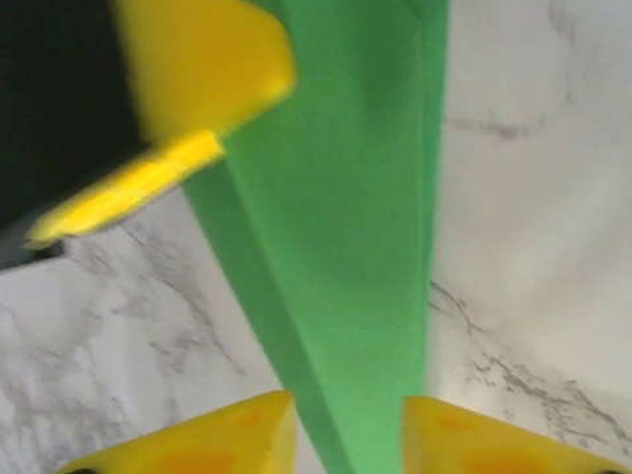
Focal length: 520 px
Depth estimate for point column 344, row 208, please. (Unit: inches)
Answer:
4.9
How much larger is the depth of point column 411, row 179 than that of point column 29, row 143, in inches?
Answer:
1.2
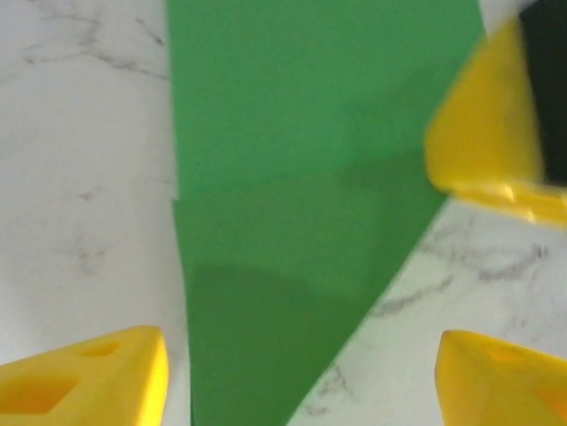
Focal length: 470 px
Depth estimate for point column 350, row 264, please. (Unit: inches)
Answer:
5.1
How much larger is the depth of point column 252, row 215 than that of point column 485, row 144, in inches?
Answer:
2.2
